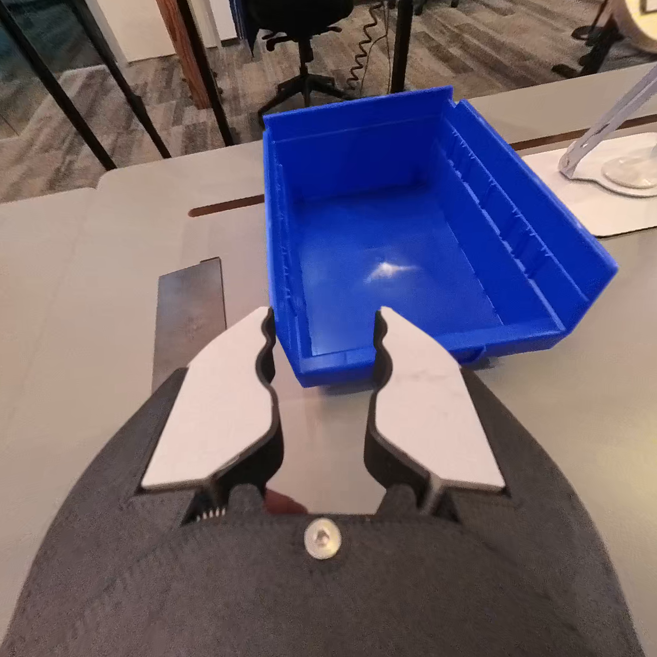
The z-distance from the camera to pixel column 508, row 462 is 0.065 meters.
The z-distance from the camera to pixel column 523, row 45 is 2.402 meters.
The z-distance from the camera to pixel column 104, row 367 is 0.291 meters.
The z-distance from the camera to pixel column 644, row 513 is 0.197 meters.
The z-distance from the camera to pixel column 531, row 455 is 0.067 meters.
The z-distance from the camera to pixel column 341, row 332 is 0.289 meters.
